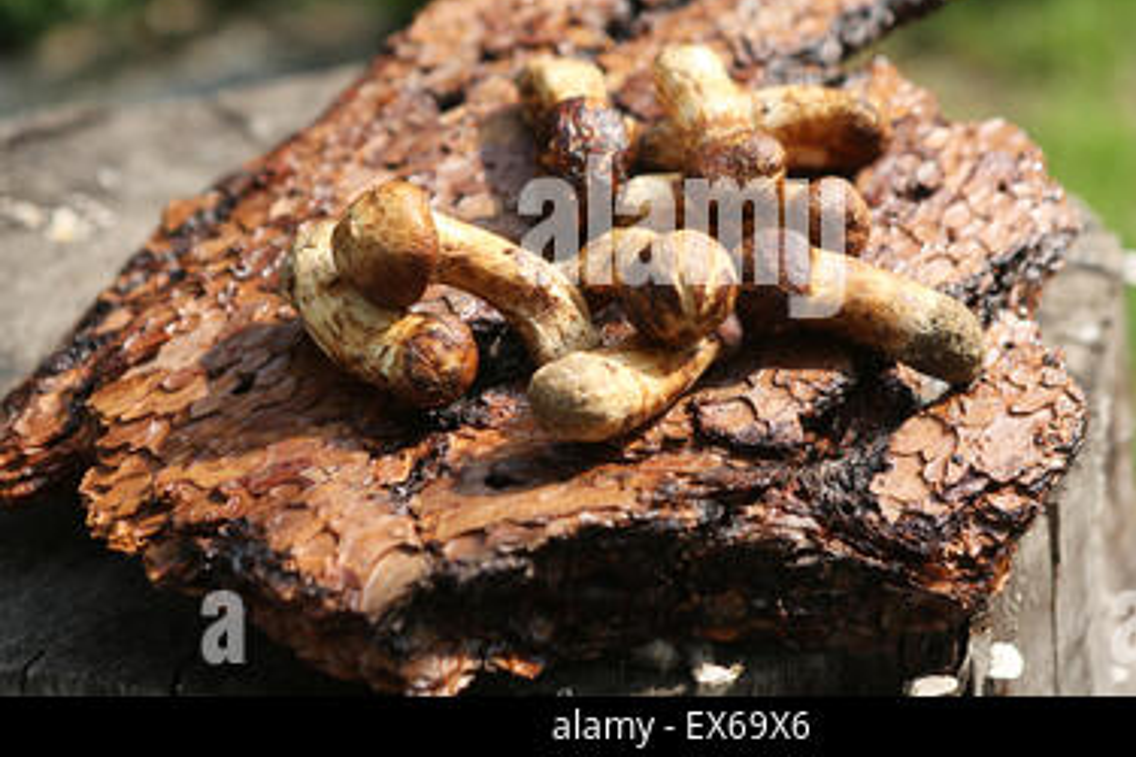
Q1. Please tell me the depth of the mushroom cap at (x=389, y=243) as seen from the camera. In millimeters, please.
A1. 782 millimetres

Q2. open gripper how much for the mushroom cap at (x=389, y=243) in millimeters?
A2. 36 millimetres

